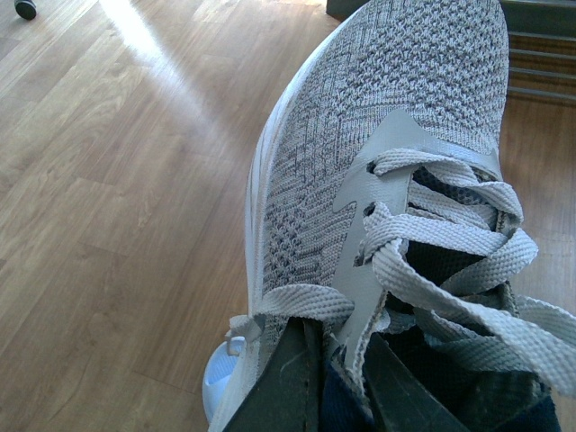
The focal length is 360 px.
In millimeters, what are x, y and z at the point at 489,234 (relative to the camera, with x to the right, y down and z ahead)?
(48, 3, 86)

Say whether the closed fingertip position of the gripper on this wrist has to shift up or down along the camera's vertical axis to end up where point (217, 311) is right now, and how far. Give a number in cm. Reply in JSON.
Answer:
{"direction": "down", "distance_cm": 12.6}

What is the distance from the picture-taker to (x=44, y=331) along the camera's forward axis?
0.604 m

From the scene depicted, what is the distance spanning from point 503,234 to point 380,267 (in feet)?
0.131

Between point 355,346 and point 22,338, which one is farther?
point 22,338

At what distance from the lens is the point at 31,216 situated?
28.67 inches

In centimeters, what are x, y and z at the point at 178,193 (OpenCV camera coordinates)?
(-21.6, -5.5, 71.1)

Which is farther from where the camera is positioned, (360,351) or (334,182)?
(334,182)

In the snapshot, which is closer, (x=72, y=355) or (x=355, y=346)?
(x=355, y=346)

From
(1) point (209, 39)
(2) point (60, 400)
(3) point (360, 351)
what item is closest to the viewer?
(3) point (360, 351)

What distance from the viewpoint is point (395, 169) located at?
0.312ft

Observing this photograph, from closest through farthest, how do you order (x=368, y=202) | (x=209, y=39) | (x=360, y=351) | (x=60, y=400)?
(x=360, y=351) < (x=368, y=202) < (x=60, y=400) < (x=209, y=39)

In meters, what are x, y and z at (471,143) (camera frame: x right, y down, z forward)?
(0.059, -0.025, 0.114)

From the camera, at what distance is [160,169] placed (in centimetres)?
74.7

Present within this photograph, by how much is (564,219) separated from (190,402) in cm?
66.7

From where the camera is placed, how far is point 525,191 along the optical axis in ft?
2.073

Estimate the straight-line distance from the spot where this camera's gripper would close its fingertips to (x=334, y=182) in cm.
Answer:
3.5

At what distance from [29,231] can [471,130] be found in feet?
2.720

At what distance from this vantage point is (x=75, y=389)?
55.2 cm

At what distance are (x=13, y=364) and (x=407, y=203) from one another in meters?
0.726

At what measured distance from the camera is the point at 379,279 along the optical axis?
0.242ft

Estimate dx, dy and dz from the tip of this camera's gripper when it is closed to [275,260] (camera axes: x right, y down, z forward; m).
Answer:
(-0.012, -0.009, 0.008)

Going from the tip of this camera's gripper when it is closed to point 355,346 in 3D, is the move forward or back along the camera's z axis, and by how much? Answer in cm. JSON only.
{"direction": "back", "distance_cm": 3.2}

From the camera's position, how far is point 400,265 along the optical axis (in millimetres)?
72

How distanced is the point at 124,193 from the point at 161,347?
333 mm

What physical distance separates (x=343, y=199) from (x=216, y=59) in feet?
3.035

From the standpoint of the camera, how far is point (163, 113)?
830 millimetres
